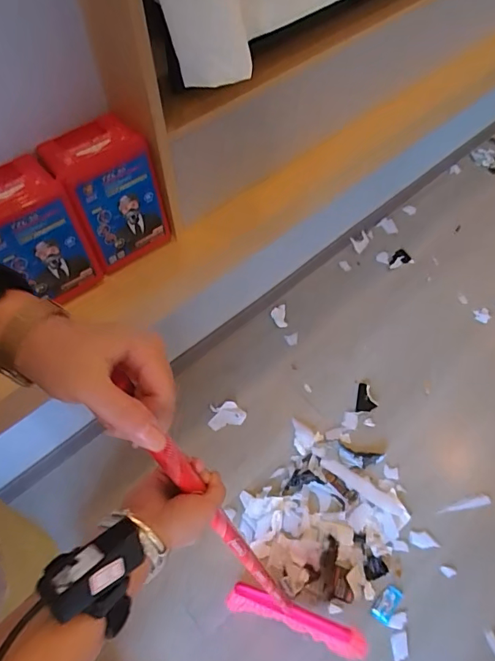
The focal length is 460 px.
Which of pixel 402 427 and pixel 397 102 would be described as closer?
pixel 397 102

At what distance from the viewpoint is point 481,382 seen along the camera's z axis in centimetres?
146.5

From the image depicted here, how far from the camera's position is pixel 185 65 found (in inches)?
21.85

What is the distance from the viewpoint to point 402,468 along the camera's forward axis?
1.314m

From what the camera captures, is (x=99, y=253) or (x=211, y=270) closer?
(x=99, y=253)

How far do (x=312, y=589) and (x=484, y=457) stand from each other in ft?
2.044

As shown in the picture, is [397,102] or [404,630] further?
[404,630]

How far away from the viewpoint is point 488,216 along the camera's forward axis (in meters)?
1.745

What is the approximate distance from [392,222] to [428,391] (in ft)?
2.100

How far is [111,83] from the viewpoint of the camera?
24.19 inches

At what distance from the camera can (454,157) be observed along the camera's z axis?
185.9 centimetres

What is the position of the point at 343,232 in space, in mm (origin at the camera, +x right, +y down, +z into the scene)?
(348, -353, 1664)

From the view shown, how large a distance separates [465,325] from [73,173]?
1.351 m

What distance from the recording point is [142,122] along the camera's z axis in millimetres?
628

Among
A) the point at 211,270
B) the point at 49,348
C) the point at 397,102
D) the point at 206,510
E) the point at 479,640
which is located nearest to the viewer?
the point at 49,348

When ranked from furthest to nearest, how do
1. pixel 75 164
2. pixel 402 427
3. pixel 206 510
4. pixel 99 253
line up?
pixel 402 427
pixel 99 253
pixel 75 164
pixel 206 510

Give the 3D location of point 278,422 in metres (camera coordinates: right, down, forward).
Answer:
(0.093, 0.276, 1.389)

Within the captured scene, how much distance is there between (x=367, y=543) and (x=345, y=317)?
0.698 metres

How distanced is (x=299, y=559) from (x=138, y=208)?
96.6 centimetres

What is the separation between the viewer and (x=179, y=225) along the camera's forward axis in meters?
0.809

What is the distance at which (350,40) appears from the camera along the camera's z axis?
770mm

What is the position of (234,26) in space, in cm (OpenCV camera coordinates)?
(-1.4, -33.4, 50.6)

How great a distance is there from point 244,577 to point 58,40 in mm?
1199
